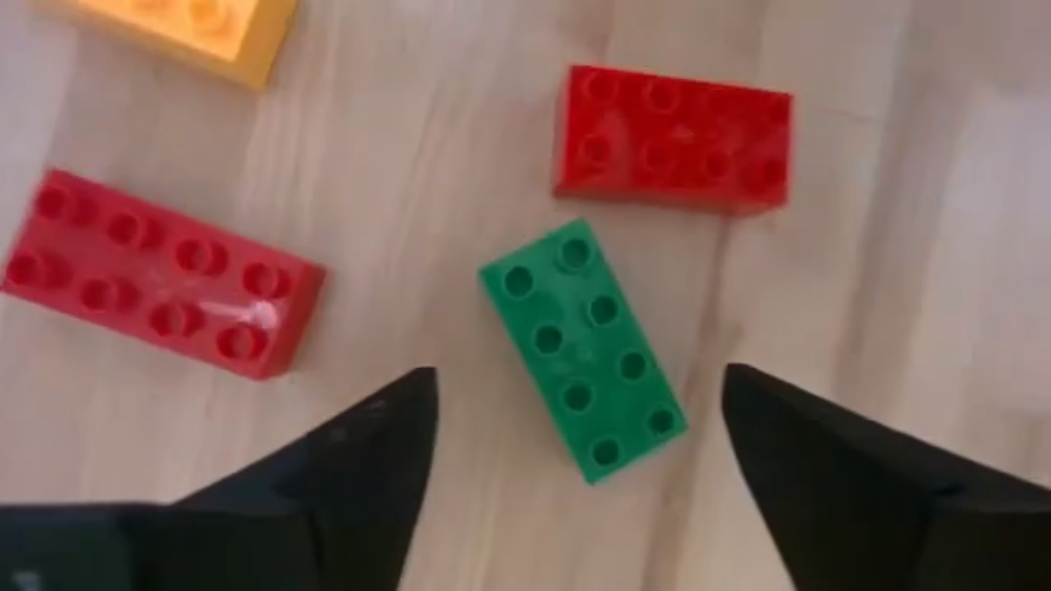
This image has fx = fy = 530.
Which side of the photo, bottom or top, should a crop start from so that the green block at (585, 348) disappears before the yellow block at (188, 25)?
bottom
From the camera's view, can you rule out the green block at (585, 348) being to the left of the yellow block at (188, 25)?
yes
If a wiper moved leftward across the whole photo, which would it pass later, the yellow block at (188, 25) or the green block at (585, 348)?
the yellow block
